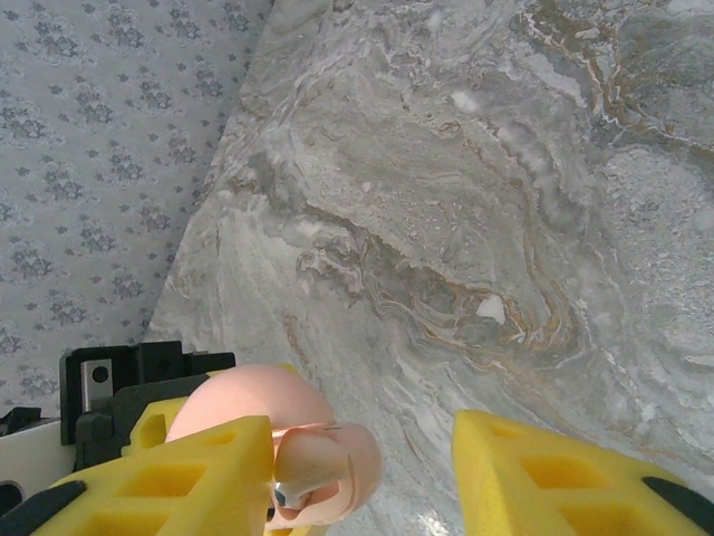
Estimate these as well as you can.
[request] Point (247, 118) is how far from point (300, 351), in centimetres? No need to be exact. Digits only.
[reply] 38
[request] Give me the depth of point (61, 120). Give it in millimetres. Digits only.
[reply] 581
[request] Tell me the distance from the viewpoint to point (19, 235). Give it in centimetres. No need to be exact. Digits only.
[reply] 58
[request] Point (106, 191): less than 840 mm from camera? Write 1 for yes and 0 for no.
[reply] 1
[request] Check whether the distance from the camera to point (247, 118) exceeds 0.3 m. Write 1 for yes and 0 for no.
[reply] 1
